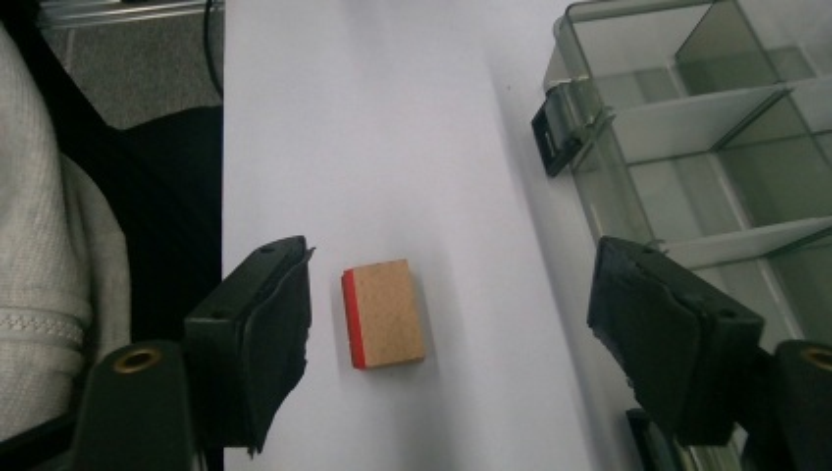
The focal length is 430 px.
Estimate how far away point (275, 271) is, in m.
0.079
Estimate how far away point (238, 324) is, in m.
0.064
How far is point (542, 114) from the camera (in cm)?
17.6
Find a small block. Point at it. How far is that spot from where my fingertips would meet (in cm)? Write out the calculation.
Where the fingertips would meet: at (449, 260), depth ≈ 11.2 cm
Small block: at (385, 314), depth ≈ 14.7 cm
Ahead = object depth - fingertip depth = 14.7 - 11.2 = 3.5 cm
Right of the fingertips ≈ -1.9 cm
Down from the fingertips ≈ 2.1 cm
Distance = √(ahead² + right² + down²) = √(3.5² + (-1.9)² + 2.1²) = 4.5 cm
